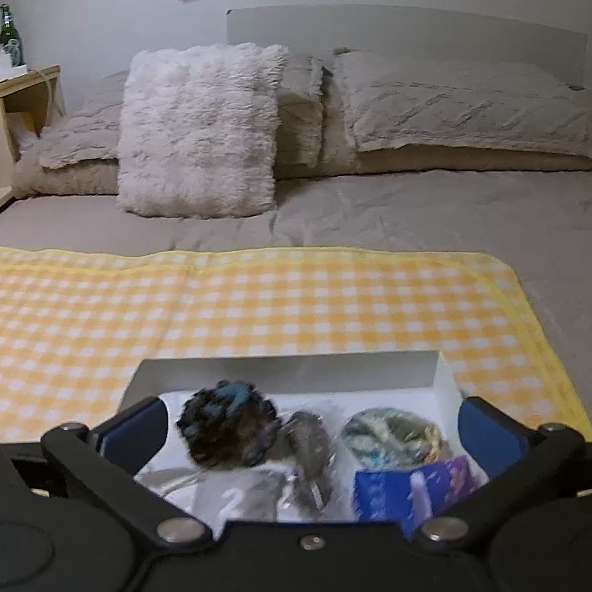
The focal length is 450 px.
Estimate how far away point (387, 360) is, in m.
0.455
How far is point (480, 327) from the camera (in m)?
0.556
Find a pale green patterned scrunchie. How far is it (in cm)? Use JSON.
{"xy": [391, 433], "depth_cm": 36.2}
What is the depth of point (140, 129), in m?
0.852
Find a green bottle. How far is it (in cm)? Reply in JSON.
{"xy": [6, 28], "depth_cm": 99.2}
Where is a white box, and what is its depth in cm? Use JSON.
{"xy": [447, 382], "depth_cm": 42.1}
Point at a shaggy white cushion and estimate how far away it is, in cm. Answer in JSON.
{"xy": [201, 129], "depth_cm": 82.7}
